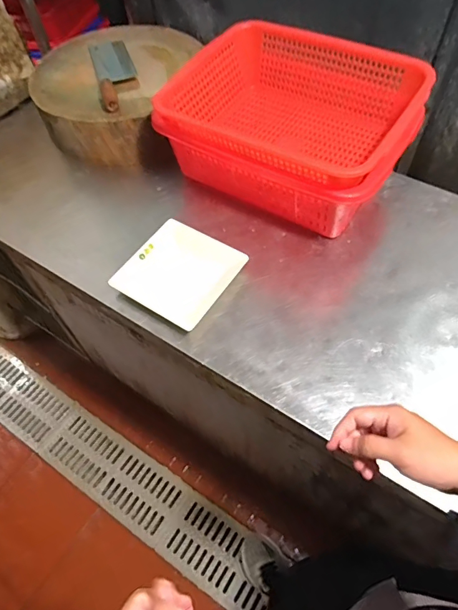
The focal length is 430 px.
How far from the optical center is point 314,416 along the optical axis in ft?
2.147

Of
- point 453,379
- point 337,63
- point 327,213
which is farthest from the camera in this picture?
point 337,63

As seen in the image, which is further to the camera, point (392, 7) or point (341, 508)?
point (392, 7)

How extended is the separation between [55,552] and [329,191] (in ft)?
4.158

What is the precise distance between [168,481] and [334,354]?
2.942 ft

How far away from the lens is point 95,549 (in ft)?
4.162

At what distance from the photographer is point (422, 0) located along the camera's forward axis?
1.425 metres

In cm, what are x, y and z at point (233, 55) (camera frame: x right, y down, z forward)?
(0.9, -53.0, 90.9)

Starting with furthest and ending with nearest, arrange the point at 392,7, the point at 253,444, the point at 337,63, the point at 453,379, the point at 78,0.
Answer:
1. the point at 78,0
2. the point at 392,7
3. the point at 253,444
4. the point at 337,63
5. the point at 453,379

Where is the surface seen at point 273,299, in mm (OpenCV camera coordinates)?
(81, -11, 778)

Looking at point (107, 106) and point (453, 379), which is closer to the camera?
point (453, 379)

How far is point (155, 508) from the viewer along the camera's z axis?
4.397 feet

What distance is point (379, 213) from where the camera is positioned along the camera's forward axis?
34.96 inches

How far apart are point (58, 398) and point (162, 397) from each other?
60.2cm

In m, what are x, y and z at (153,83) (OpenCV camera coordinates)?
(-0.176, -0.519, 1.004)

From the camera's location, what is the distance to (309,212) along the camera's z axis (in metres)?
0.804

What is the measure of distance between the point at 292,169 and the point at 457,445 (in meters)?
0.501

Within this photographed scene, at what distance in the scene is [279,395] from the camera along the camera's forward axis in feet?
2.209

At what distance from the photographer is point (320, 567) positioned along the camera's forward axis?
0.785m

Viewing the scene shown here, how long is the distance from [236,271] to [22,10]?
163.0 cm

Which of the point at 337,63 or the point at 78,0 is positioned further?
the point at 78,0

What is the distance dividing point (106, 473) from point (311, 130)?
1.191m

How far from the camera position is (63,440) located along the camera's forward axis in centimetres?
146.6
